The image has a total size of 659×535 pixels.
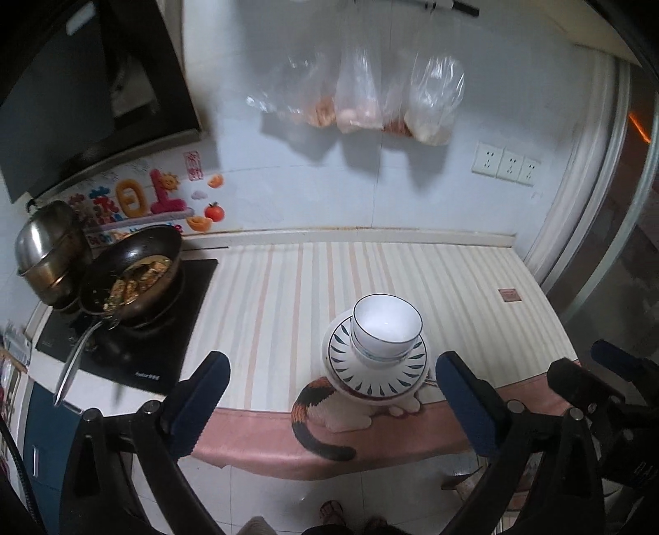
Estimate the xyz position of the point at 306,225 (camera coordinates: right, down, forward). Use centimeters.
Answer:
(-7.4, -15.2, 70.4)

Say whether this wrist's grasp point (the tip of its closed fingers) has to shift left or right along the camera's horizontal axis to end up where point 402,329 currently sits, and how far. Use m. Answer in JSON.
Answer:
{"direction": "right", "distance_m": 0.117}

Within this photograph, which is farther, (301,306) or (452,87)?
(301,306)

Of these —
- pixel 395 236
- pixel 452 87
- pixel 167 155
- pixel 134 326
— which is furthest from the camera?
pixel 395 236

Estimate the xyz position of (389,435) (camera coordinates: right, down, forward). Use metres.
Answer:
(0.097, 0.268, 0.367)

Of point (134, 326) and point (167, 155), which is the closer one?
point (134, 326)

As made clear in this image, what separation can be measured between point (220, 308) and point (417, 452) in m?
0.516

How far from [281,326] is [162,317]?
11.32 inches

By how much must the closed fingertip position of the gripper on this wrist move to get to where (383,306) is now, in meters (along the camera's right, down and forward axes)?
(0.089, 0.013, 0.301)

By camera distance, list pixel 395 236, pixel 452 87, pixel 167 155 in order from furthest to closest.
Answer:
pixel 395 236 > pixel 167 155 > pixel 452 87

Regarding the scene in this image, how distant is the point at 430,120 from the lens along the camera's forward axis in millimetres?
375

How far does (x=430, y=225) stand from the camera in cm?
71.5

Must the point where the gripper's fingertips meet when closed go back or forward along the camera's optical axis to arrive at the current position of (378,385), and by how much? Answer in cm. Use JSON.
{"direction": "forward", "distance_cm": 28.2}

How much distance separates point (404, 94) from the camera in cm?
38.6

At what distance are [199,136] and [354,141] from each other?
0.349 metres

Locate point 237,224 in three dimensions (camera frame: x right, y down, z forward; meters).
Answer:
(-0.275, -0.158, 0.682)

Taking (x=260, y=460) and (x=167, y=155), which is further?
(x=167, y=155)

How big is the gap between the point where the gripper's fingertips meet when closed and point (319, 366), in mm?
357

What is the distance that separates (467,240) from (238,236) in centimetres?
72.0

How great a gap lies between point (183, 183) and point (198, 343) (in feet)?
1.388

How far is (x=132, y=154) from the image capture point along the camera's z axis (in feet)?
1.295

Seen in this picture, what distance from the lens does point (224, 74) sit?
37.8cm

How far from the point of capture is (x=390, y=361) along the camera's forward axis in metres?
0.390

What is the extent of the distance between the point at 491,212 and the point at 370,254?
1.408ft

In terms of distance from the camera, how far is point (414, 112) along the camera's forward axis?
0.385 m

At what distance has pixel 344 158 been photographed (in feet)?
1.846

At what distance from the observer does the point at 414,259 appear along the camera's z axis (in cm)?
68.9
